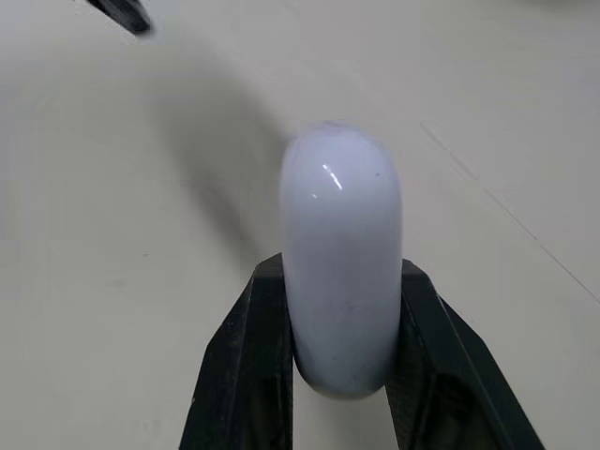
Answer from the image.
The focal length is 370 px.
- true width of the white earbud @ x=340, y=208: 2.1 cm
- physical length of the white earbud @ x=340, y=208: 5.0 cm
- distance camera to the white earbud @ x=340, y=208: 5.9 cm
